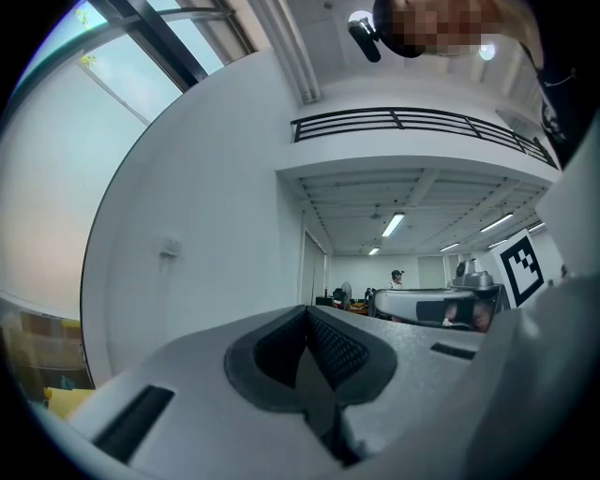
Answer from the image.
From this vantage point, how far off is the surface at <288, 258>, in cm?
190.7 cm
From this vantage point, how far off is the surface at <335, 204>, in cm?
264.4 cm
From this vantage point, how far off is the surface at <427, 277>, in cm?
439.2 cm
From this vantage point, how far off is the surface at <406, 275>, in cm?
465.5 cm
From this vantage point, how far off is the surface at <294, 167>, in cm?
151.4 cm
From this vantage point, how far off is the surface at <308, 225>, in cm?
299.8 cm
